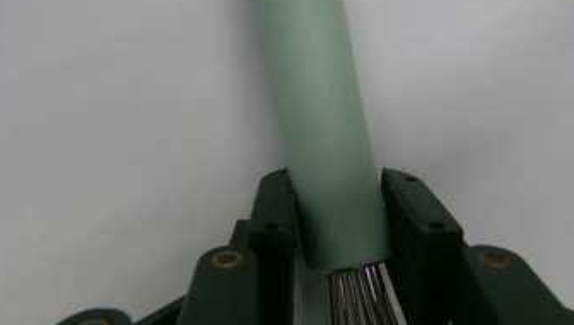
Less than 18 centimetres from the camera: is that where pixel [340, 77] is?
yes
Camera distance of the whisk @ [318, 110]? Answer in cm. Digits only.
7.8
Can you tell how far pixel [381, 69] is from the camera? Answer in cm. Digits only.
11.7
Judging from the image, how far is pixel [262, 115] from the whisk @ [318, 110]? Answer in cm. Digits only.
3.7
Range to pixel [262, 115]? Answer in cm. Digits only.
11.3
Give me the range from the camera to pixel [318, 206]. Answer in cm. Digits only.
8.0
